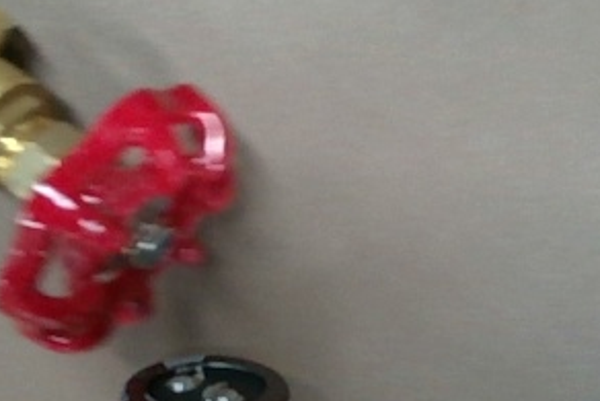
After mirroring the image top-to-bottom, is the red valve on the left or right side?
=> left
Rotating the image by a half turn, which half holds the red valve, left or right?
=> right
